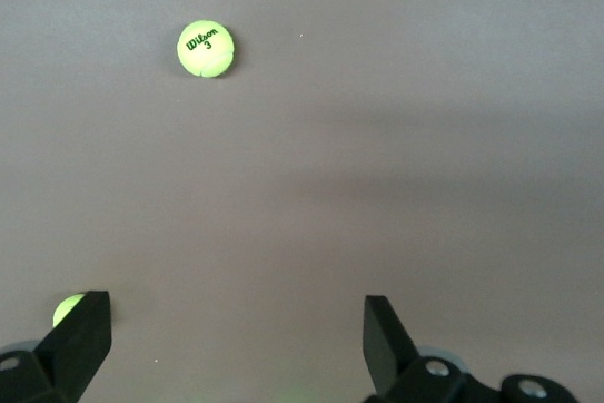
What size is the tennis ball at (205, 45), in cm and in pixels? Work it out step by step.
Real size: about 6.6 cm
Edge pixels: (205, 20), (205, 77)
Size in pixels = 77 - 20 = 57 px
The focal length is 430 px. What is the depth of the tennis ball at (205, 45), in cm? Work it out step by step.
Depth = focal length * real size / size in pixels = 430 * 6.6 / 57 = 49.8 cm
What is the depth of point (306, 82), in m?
0.574
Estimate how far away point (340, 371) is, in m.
0.671
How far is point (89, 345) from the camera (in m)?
0.137
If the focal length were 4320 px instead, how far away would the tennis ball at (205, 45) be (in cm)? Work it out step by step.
Depth = focal length * real size / size in pixels = 4320 * 6.6 / 57 = 500.2 cm
